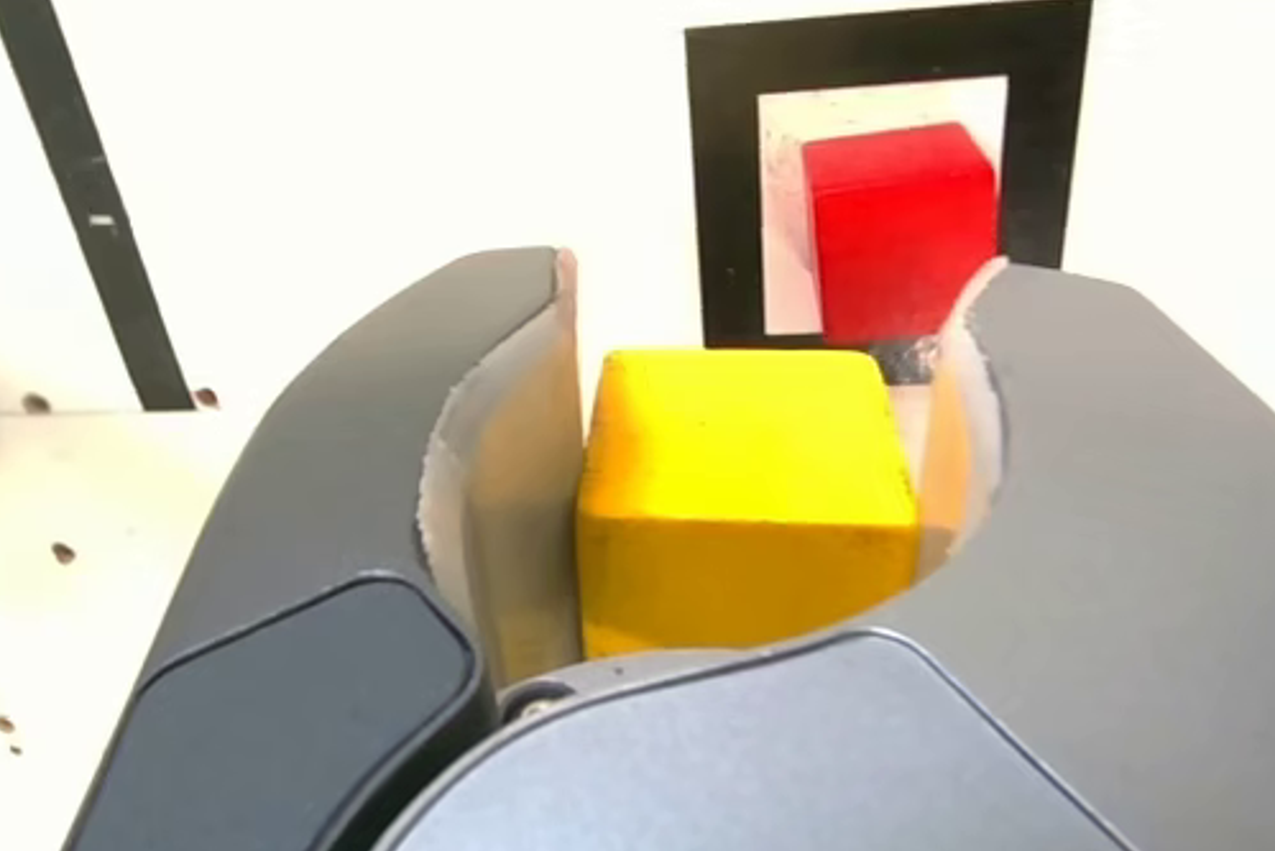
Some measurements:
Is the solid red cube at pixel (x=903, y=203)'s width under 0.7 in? no
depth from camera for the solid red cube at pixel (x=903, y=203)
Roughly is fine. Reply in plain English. Relative to the camera, the solid red cube at pixel (x=903, y=203) sits at a depth of 23 cm.
